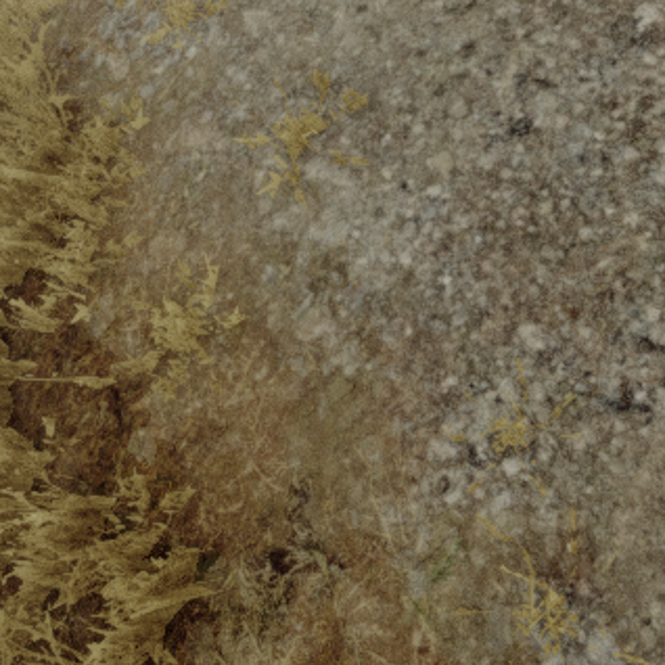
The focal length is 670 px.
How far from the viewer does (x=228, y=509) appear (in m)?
2.48

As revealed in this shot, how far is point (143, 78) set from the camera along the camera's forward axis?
335 cm

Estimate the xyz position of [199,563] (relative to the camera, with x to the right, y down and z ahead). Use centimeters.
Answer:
(-45, 79, 248)

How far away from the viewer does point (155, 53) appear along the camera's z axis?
3354 millimetres

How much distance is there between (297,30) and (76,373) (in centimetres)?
180

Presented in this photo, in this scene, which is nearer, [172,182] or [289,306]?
[289,306]

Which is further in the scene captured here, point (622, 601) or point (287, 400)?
point (287, 400)

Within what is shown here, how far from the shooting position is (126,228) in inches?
122

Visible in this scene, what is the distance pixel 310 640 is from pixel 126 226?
1915mm

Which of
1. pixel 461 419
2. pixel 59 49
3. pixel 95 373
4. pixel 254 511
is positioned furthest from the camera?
pixel 59 49

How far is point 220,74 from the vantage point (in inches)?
121

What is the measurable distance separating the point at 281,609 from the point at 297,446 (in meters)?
0.51

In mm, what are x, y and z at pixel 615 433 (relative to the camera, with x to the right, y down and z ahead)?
(820, 285, 1908)

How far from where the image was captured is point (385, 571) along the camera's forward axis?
2147 millimetres

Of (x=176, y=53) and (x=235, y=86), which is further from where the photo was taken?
(x=176, y=53)

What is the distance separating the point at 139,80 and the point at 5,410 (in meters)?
1.69

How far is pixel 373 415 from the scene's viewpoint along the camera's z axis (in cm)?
229

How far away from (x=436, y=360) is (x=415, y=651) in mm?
858

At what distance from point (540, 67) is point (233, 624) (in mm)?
2195

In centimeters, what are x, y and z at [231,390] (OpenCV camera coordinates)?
(-37, 20, 260)

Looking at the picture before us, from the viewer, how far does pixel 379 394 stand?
2300mm

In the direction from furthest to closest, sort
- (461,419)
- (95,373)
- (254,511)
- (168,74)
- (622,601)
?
(168,74) > (95,373) > (254,511) > (461,419) > (622,601)

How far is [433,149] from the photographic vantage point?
7.96ft
